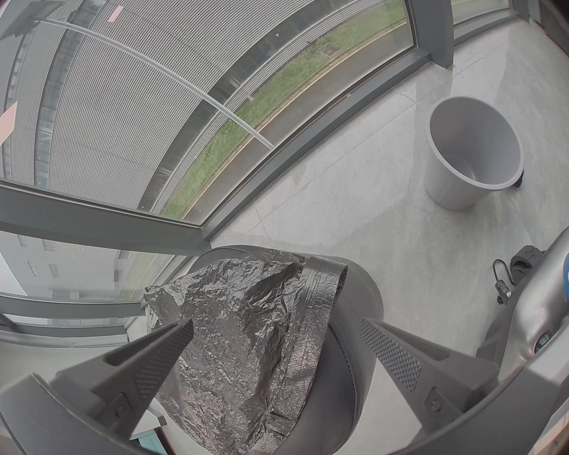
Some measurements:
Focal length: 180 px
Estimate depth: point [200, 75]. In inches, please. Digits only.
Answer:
15.0
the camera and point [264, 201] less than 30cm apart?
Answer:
Nope
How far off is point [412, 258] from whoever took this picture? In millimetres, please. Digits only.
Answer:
456
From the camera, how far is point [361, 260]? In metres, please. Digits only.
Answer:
0.535
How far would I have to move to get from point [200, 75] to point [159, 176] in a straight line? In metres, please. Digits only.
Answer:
0.400
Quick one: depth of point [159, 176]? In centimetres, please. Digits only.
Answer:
58.5
